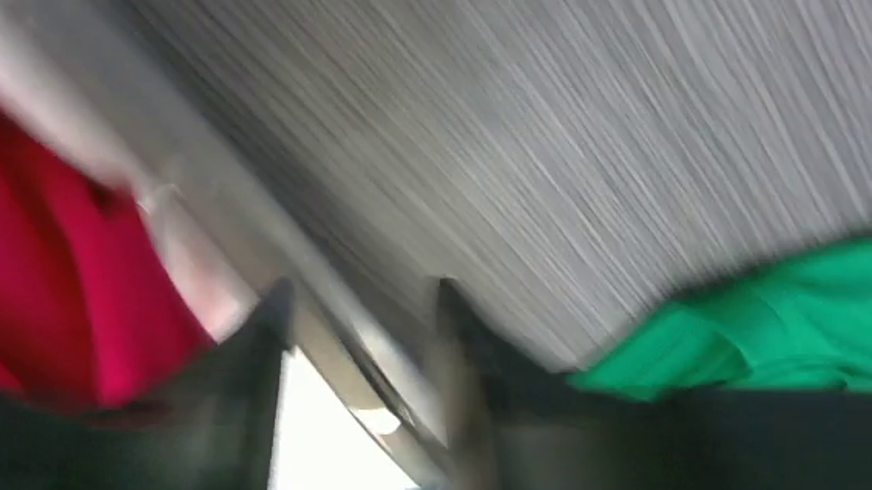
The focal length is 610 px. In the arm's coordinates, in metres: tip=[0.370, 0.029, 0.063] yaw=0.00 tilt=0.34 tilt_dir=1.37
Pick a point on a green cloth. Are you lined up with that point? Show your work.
Green cloth: at (784, 326)
Going straight down, the gripper lands at: (355, 191)
Offset right in the image ≈ 0.164 m
Offset up in the image ≈ -0.063 m
Image right, in the arm's axes = (cos(yaw), sin(yaw)) = (cos(0.00), sin(0.00)) = (1.000, 0.000)
Image up, in the arm's axes = (-sin(yaw), cos(yaw)) = (0.000, 1.000)
Move = offset right × image right + offset up × image up = 0.164 × (1.000, 0.000) + (-0.063) × (0.000, 1.000) = (0.164, -0.063) m
Target = tip + move = (0.370, 0.029) + (0.164, -0.063) = (0.534, -0.034) m
Distance to move = √(0.164² + (-0.063)²) = 0.176 m
Lined up (within 0.02 m)? 0.176 ≥ 0.02, so no
